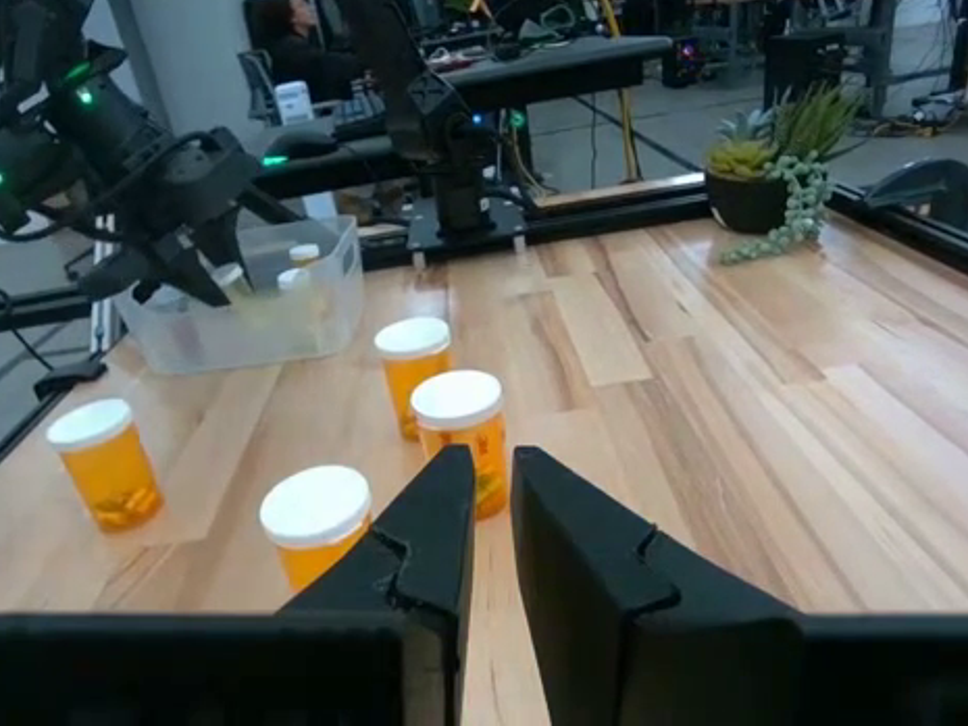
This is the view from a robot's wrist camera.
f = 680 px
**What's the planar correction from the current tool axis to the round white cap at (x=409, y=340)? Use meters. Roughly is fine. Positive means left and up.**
0.03, -0.08

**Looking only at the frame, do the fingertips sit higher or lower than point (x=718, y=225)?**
lower

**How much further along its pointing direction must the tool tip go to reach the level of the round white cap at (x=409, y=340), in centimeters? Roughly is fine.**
29

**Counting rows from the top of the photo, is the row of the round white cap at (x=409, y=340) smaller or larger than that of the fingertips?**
smaller

